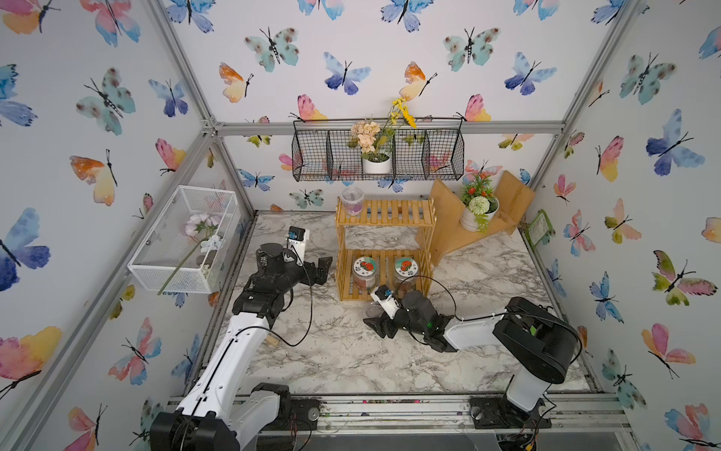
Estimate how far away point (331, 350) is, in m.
0.87
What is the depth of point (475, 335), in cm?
57.9
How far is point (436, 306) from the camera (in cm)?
95.4
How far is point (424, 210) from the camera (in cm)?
85.2
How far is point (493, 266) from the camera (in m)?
1.06
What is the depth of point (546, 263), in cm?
111.2
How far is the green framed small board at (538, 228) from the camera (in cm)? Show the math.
Physical size ≈ 12.0 cm
Edge pixels: (528, 238), (549, 217)
Size in pixels = √((549 - 528)² + (238 - 217)²) = 30 px
Focal length ≈ 280 px
Distance = focal length × physical size / size in pixels = 280 × 12.0 / 30 = 112.0 cm
